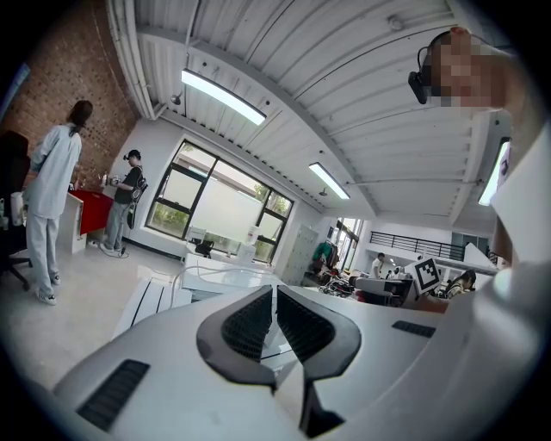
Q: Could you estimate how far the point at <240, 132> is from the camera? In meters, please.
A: 2.259 m
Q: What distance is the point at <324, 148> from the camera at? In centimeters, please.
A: 174.7 cm
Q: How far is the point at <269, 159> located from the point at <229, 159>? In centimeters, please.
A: 98.2 cm
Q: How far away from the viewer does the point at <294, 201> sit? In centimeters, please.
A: 426.0 cm
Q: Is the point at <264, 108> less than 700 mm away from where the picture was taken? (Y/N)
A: N
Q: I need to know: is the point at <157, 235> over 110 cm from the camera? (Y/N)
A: Y
